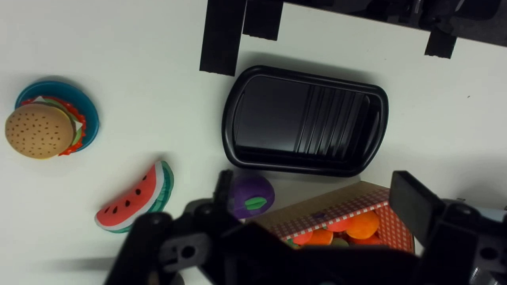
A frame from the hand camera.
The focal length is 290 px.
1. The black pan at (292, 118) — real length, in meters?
0.257 metres
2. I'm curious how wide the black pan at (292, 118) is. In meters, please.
0.153 metres
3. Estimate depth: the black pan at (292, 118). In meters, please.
0.453 metres
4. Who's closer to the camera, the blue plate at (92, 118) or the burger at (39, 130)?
The burger
